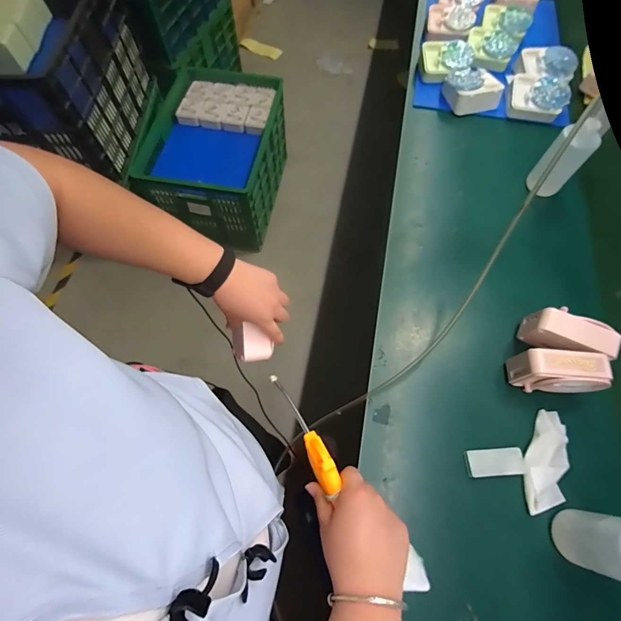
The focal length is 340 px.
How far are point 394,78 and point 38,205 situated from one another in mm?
2017

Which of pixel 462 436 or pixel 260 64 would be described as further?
pixel 260 64

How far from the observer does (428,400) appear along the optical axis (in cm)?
62.7

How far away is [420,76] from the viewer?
3.093 feet

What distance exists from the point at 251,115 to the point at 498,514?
1.502 metres

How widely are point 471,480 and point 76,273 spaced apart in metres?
1.749

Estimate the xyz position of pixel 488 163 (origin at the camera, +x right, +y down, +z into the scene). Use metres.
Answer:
(0.430, -0.354, 0.830)

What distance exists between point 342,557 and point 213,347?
1.600 m

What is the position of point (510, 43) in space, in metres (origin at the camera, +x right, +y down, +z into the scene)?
(0.540, -0.721, 0.930)

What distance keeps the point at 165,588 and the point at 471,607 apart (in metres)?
0.524

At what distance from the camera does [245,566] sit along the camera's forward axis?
0.282 meters

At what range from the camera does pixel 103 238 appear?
0.391m

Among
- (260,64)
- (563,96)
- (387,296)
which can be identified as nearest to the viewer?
(387,296)

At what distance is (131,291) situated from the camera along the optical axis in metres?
1.701

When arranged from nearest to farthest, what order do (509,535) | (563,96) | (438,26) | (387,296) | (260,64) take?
(509,535), (387,296), (563,96), (438,26), (260,64)

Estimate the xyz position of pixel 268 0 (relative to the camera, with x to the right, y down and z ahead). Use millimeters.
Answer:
(-261, -1915, 2130)

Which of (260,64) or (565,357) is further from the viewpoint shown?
(260,64)

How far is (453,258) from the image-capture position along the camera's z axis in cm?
73.5

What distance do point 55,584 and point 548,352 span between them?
644 mm

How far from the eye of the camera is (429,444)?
1.950 feet

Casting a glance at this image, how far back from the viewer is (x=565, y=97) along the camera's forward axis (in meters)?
0.841

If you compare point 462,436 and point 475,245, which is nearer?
point 462,436

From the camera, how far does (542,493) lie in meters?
0.559
